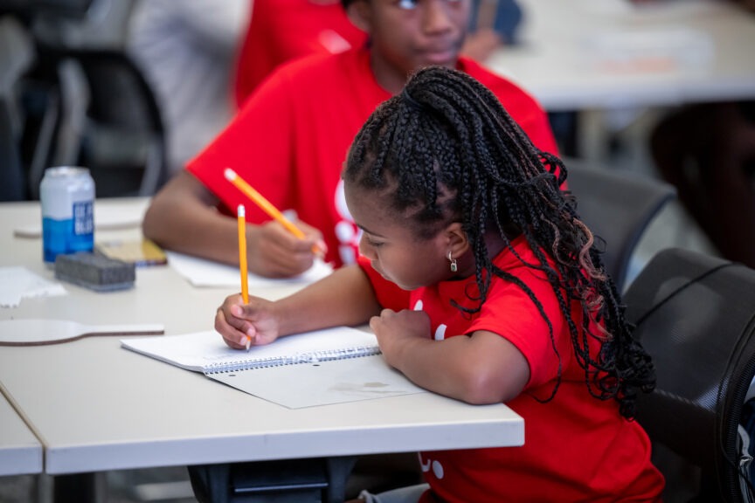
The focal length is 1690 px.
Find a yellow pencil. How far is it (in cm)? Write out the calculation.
Location: (243, 260)
Endpoints: (239, 204), (248, 349)
Size in pixels = √((248 − 239)² + (349 − 204)²) = 145 px
Physical size ≈ 16.8 cm
Depth = focal length × physical size / size in pixels = 1690 × 16.8 / 145 = 195.8 cm
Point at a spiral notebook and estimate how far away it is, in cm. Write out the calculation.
Location: (286, 366)
Endpoints: (121, 342), (422, 389)
Size in pixels = √((422 − 121)² + (389 − 342)²) = 305 px
Physical size ≈ 33.5 cm
Depth = focal length × physical size / size in pixels = 1690 × 33.5 / 305 = 185.6 cm
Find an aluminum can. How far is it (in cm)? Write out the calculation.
Location: (66, 211)
Endpoints: (65, 253), (69, 166)
Size in pixels = √((69 − 65)² + (253 − 166)²) = 87 px
Physical size ≈ 11.7 cm
Depth = focal length × physical size / size in pixels = 1690 × 11.7 / 87 = 227.3 cm
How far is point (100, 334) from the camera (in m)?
1.974
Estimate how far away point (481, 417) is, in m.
1.714
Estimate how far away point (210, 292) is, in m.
2.190
